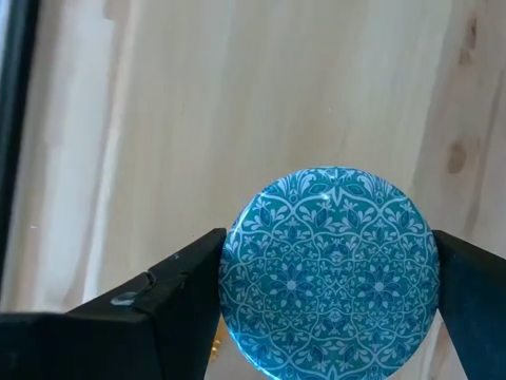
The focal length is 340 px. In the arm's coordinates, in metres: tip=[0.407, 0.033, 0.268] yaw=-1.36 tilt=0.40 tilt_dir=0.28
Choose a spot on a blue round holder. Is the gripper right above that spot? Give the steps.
Blue round holder: at (329, 270)
Spot straight below the gripper: (329, 252)
Error right in the picture ≈ -0.001 m
Error up in the picture ≈ -0.002 m
Picture right, in the arm's axes = (cos(yaw), sin(yaw)) = (cos(-1.36), sin(-1.36)) = (0.209, -0.978)
Picture up, in the arm's axes = (-sin(yaw), cos(yaw)) = (0.978, 0.209)
Move = error right × picture right + error up × picture up = -0.001 × (0.209, -0.978) + (-0.002) × (0.978, 0.209) = (-0.002, 0.001) m
Target = tip + move = (0.407, 0.033) + (-0.002, 0.001) = (0.405, 0.034) m
Length of the move = √((-0.002)² + 0.001²) = 0.002 m
Lined up (within 0.02 m)? 0.002 < 0.02, so yes
